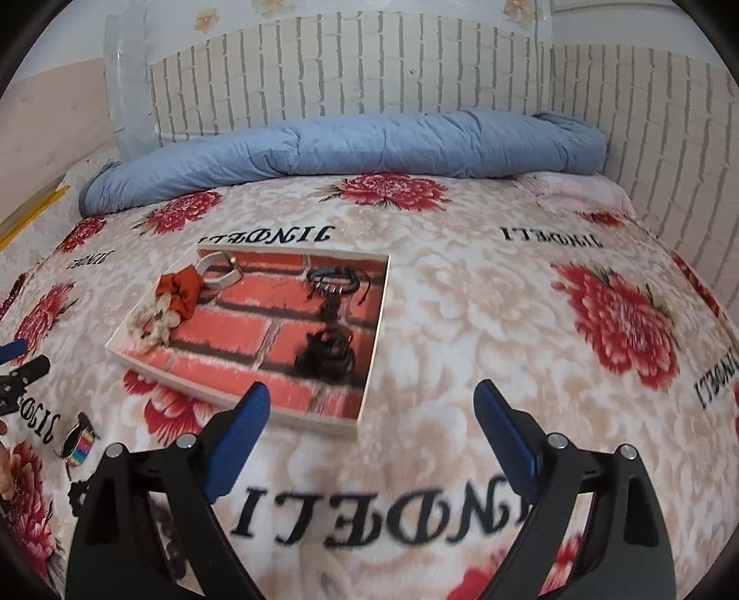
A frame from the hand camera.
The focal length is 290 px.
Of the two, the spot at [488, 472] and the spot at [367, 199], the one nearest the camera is the spot at [488, 472].
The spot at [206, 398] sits 229 mm from the camera.
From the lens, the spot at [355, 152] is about 703 mm away.
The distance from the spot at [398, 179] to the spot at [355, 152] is 143 mm.
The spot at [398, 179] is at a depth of 707 mm.
